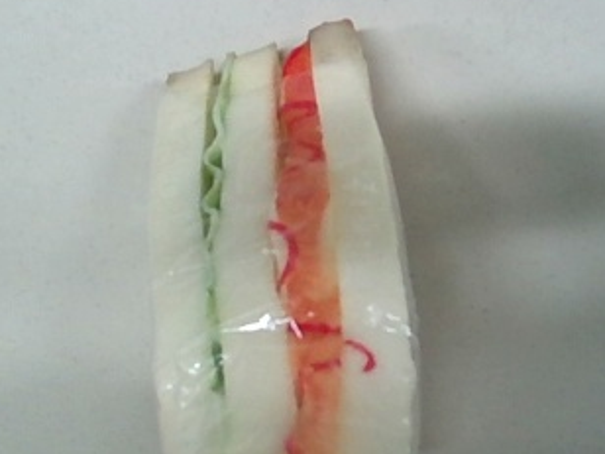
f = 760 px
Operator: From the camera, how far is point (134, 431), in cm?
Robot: approximately 23.3 centimetres
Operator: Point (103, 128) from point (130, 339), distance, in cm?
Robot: approximately 6.1 centimetres
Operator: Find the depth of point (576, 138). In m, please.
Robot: approximately 0.193 metres
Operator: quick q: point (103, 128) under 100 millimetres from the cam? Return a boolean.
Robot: false
